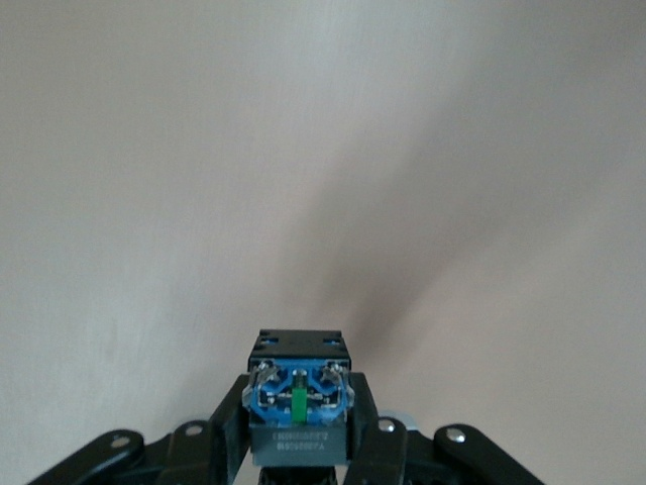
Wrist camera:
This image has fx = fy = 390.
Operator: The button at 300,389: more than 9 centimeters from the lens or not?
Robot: yes
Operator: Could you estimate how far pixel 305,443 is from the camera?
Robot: about 11.9 centimeters
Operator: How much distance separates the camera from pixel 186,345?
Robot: about 21.2 centimeters
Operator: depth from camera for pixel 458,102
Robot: about 19.7 centimeters
